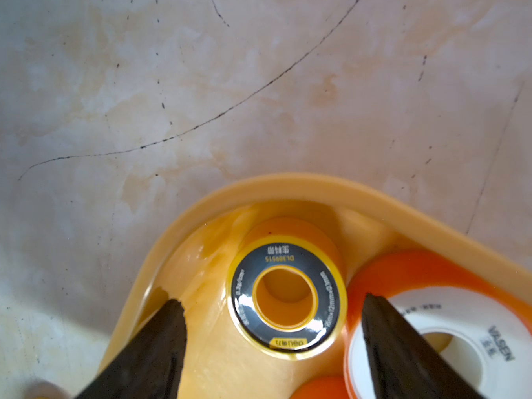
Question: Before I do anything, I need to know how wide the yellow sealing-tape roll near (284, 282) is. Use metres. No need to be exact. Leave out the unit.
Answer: 0.05

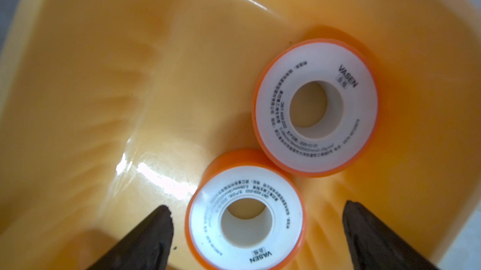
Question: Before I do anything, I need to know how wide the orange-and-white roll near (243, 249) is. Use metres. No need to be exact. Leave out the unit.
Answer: 0.07

